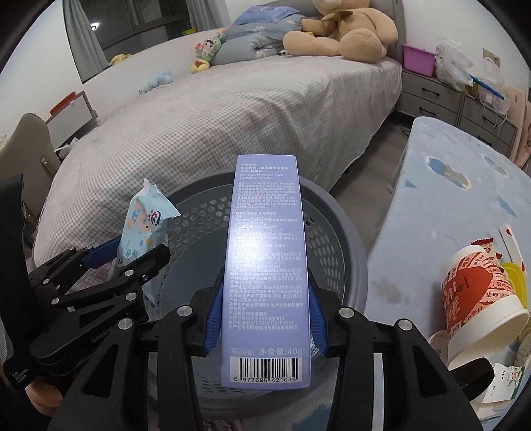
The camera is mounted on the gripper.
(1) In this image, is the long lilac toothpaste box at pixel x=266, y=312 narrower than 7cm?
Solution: Yes.
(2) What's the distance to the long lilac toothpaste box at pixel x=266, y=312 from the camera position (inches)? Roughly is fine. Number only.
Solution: 4
